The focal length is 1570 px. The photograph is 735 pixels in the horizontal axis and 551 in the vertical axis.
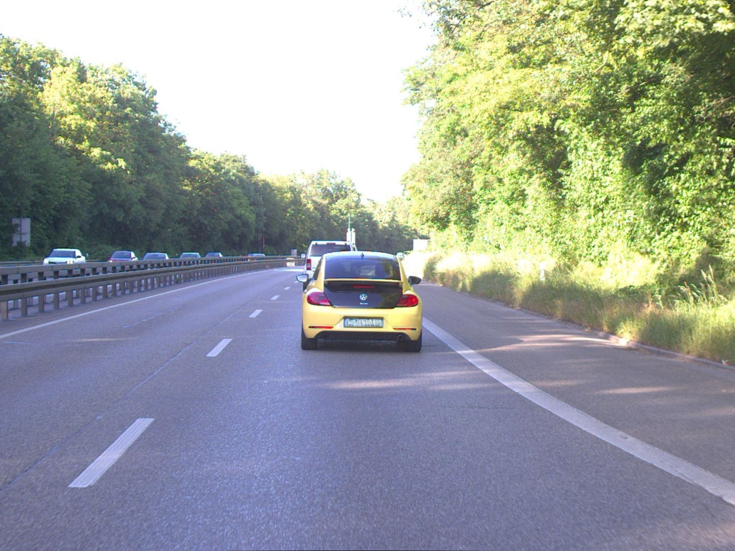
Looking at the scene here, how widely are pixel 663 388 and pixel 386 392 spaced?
11.0 feet

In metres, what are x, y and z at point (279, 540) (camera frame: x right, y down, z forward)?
(-0.46, 1.37, 8.19)

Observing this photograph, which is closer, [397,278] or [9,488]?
[9,488]

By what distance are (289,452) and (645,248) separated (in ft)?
107

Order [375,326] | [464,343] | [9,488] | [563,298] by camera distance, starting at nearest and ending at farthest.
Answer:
[9,488] → [375,326] → [464,343] → [563,298]

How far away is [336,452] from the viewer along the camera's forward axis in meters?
11.8

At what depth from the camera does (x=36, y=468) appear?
10.6 m

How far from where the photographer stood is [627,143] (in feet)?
123

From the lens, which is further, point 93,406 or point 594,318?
point 594,318

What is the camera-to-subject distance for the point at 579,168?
169 feet

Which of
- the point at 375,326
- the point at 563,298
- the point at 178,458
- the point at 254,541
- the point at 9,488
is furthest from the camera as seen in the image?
the point at 563,298

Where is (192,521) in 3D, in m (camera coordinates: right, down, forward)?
(-0.97, 1.36, 8.72)

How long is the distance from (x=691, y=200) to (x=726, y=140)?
17.9 feet

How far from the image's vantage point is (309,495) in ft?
32.0

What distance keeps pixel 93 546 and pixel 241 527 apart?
0.91 m

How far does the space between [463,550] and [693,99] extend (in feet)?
89.6

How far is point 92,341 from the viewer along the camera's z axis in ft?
76.9

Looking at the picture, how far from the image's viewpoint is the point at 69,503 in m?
9.35

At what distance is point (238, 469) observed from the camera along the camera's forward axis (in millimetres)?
10719

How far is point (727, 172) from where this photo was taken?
33.0 m

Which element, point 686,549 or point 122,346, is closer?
point 686,549

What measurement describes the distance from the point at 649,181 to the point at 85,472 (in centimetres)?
3295

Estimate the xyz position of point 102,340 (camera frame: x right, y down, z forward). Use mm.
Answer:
(-3934, 969, 23338)
